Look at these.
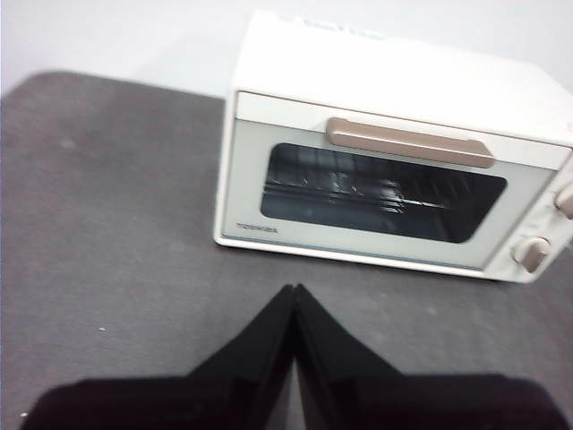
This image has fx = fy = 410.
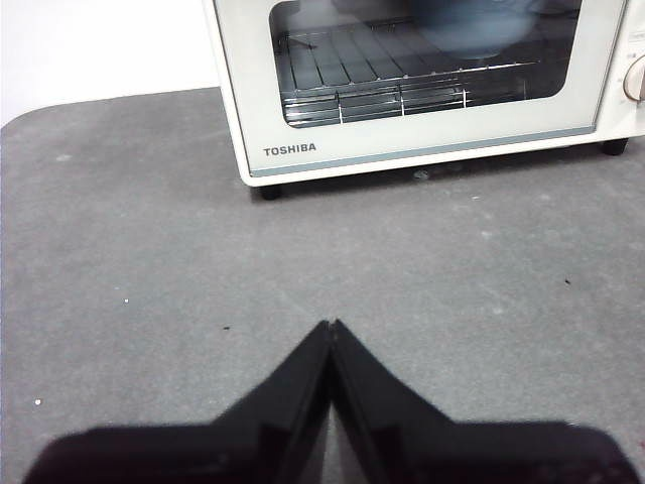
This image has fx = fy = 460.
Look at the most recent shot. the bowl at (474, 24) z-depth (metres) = 0.330
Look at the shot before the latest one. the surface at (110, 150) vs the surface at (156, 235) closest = surface at (156, 235)
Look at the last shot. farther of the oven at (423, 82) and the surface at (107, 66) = surface at (107, 66)
